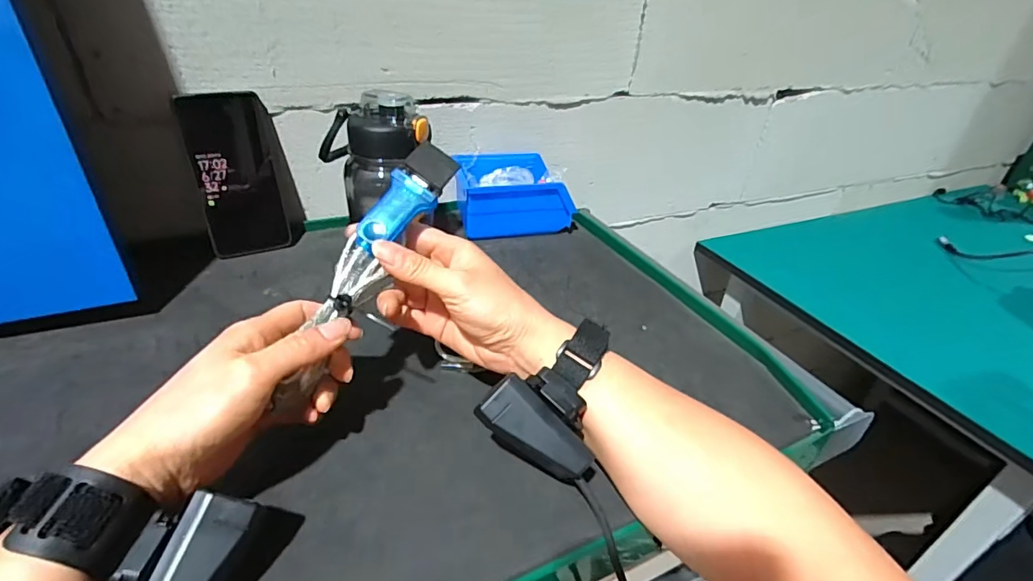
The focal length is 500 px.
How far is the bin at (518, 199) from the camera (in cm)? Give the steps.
Opposite edges: (456, 196), (571, 197)
Physical span ≈ 14.4 cm
Span in the image = √((571 − 456)² + (197 − 196)²) = 115 px
Distance from the camera = focal length × physical span / span in the image = 500 × 14.4 / 115 = 62.6 cm
